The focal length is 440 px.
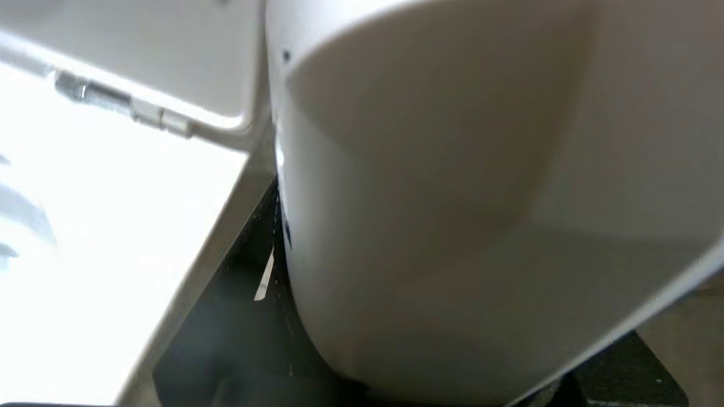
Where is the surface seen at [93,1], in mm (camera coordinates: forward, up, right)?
(245, 117, -155)

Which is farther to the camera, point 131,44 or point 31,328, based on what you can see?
point 31,328

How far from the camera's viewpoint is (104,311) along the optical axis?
32.2 centimetres

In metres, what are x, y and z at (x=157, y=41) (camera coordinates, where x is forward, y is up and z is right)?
(0.263, 0.100, -0.126)

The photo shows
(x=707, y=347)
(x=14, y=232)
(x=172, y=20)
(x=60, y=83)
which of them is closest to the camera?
(x=172, y=20)

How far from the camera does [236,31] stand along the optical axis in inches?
9.64

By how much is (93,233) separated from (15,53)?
13.7 cm

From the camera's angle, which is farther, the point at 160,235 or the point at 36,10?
the point at 160,235

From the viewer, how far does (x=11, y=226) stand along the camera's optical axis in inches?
15.65

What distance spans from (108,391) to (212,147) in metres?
0.21

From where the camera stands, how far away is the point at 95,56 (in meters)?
0.28

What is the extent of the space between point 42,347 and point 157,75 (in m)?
0.27

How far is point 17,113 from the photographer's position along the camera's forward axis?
320mm

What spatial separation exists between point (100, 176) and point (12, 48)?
0.10 m

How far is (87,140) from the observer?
329 millimetres

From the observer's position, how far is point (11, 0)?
255mm

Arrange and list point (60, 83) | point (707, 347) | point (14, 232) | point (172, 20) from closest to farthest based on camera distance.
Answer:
point (172, 20)
point (60, 83)
point (14, 232)
point (707, 347)

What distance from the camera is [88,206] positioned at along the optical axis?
32.3cm

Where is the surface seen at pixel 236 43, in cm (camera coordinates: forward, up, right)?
(25.1, 9.4, -7.4)

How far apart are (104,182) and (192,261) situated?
0.09 meters

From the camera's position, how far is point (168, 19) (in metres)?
0.25

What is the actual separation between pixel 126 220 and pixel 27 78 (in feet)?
0.43
